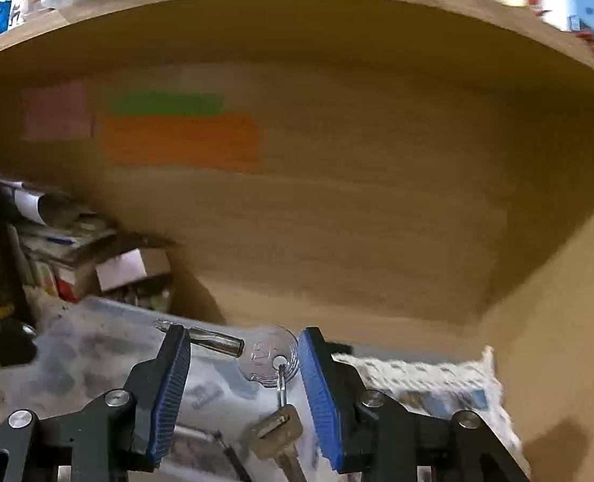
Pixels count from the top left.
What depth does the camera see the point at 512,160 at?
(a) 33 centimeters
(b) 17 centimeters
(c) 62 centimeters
(a)
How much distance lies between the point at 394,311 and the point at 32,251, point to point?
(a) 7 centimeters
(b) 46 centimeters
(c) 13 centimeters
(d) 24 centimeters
(b)
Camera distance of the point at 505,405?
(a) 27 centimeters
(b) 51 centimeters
(a)
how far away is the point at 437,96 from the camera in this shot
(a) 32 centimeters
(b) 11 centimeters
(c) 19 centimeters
(a)
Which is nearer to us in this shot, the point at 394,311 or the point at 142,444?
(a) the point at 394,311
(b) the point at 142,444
(b)
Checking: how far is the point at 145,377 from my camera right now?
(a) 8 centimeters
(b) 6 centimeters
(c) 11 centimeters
(a)
